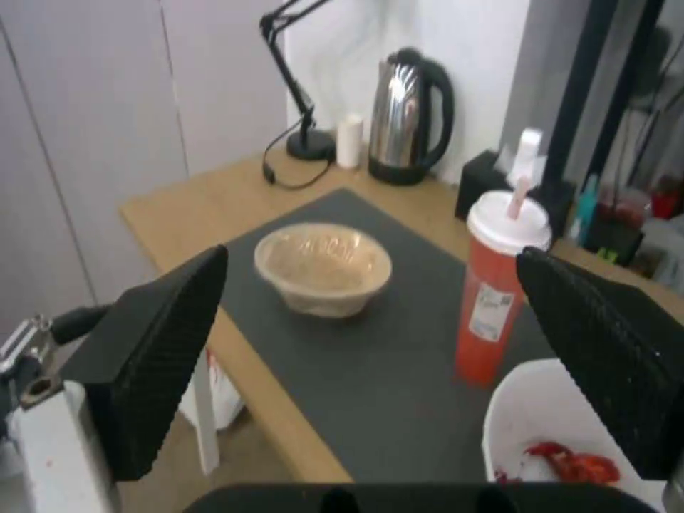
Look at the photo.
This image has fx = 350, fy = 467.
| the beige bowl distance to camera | 58 cm. |
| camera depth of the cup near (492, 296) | 40 cm. |
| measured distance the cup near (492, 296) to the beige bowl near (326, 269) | 27 cm. |
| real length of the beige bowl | 20 cm. |
